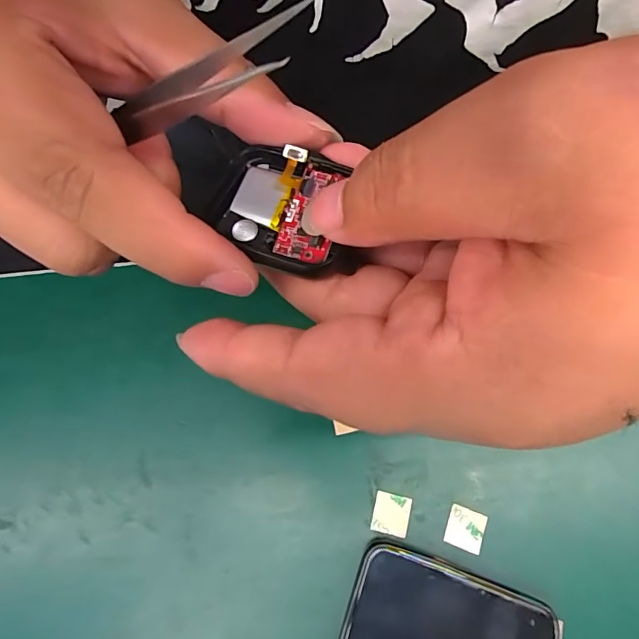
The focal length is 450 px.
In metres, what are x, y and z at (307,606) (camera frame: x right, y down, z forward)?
(-0.003, 0.112, 0.194)

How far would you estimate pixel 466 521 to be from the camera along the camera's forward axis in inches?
7.87

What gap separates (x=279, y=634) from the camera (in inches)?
7.54

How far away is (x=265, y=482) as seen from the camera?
0.703ft

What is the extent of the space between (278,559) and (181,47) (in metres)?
0.193

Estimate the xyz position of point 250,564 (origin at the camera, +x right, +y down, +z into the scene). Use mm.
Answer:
(-27, 100, 203)

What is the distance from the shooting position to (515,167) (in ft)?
0.226

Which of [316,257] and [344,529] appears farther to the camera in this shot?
[344,529]

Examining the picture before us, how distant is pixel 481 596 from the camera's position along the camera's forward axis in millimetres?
183

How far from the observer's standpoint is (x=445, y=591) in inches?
7.28

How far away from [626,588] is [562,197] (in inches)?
7.81

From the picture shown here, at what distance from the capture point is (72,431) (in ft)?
0.747

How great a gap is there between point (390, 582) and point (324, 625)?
0.099 ft

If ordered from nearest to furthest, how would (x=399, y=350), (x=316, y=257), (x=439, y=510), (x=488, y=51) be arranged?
(x=399, y=350)
(x=316, y=257)
(x=488, y=51)
(x=439, y=510)

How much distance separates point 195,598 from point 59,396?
111mm

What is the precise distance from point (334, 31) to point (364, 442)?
0.184 m

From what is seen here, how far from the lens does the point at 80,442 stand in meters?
0.226

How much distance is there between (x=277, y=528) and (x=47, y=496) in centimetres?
10.2

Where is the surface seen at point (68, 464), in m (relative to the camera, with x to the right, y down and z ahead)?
(-0.112, 0.063, 0.223)

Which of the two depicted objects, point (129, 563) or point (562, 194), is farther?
point (129, 563)

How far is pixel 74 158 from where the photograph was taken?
97mm

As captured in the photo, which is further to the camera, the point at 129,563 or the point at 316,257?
the point at 129,563

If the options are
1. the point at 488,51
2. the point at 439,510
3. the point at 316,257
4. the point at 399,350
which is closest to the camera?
the point at 399,350
